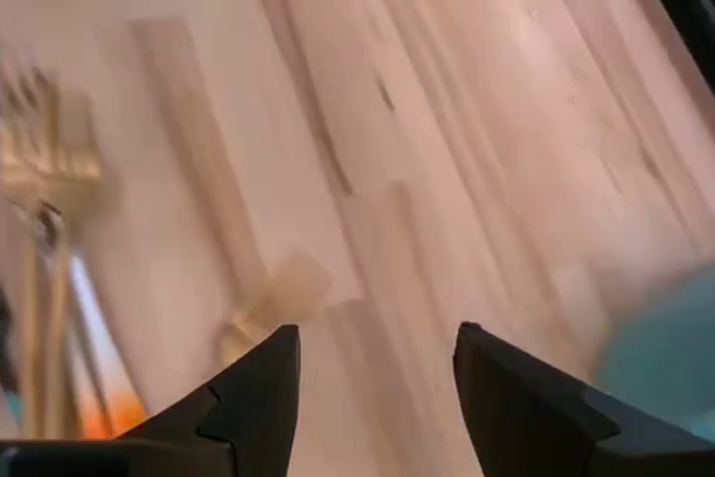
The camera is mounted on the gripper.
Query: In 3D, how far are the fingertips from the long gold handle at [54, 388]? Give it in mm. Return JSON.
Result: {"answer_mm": 166}
